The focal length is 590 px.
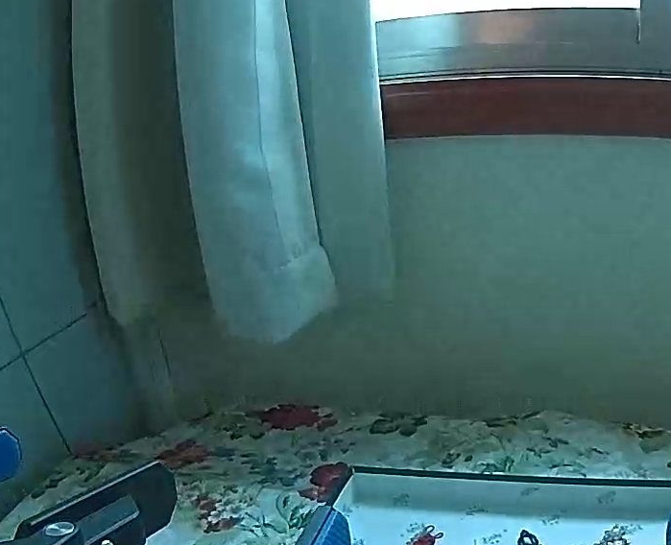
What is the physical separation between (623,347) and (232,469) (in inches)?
20.06

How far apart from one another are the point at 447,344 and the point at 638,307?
252 millimetres

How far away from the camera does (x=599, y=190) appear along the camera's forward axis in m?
0.635

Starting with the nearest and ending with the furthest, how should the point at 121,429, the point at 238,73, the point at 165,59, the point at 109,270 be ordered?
the point at 238,73, the point at 165,59, the point at 109,270, the point at 121,429

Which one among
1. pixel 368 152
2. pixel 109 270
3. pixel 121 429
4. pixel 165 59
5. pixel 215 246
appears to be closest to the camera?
pixel 215 246

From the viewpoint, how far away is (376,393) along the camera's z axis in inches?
31.41

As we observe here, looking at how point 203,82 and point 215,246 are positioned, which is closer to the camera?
point 203,82

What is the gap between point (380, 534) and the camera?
0.506 m

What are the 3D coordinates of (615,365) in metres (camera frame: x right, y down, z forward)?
(0.350, 0.113, 0.675)

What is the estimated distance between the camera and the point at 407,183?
2.398 ft

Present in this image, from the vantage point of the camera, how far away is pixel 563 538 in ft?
1.468

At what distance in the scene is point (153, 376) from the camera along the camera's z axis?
99.4 centimetres

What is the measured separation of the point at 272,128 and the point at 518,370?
1.419 ft

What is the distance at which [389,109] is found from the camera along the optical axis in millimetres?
713

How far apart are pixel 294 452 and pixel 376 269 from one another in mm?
245

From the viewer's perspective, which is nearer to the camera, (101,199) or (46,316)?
(101,199)

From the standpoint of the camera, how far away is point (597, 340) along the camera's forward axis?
67.8cm

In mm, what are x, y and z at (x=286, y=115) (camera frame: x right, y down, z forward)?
(-58, -166, 616)

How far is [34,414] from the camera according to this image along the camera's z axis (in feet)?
2.580

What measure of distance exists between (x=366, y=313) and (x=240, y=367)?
236mm

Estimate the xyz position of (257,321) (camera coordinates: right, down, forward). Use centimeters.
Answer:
(-8.3, 5.0, 62.5)

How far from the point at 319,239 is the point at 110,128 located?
330 millimetres

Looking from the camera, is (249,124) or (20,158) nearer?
(249,124)
